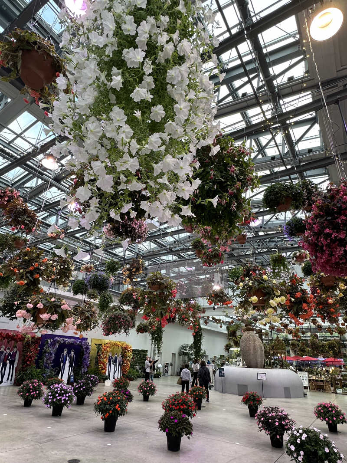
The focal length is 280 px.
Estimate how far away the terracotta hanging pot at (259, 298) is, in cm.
498.4
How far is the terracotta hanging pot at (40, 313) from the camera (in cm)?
454.3
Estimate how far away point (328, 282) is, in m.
4.180
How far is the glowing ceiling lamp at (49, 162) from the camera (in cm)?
525.0
